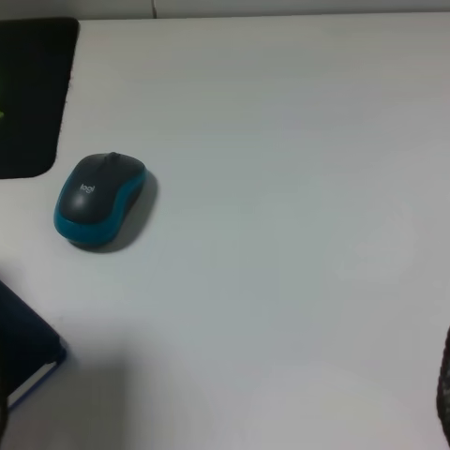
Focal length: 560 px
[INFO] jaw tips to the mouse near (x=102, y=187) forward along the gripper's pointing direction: 315 mm.
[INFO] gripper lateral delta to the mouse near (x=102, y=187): 78 mm to the left.
